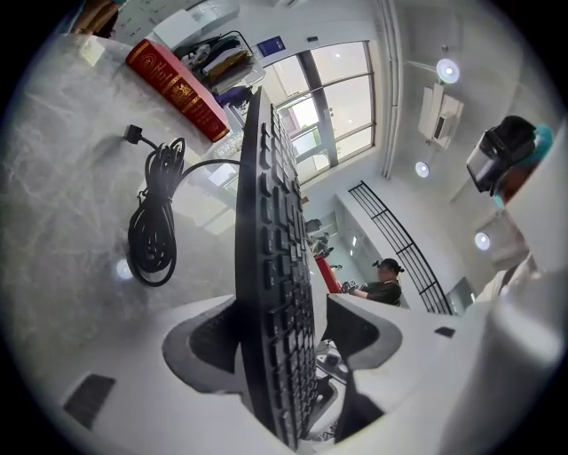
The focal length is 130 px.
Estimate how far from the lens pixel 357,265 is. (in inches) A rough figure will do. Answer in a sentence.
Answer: The depth of pixel 357,265 is 268in.
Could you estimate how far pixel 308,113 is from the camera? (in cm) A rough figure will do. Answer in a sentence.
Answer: From the viewpoint of this photo, pixel 308,113 is 281cm away.
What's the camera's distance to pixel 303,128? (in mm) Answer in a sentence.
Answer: In this image, the depth of pixel 303,128 is roughly 3117mm.
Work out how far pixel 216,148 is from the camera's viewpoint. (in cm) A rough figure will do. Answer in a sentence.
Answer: The range from the camera to pixel 216,148 is 29cm.
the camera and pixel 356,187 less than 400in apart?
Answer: yes
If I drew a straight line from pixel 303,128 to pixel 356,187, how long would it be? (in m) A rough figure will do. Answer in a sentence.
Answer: The real-world distance between pixel 303,128 and pixel 356,187 is approximately 3.32m.
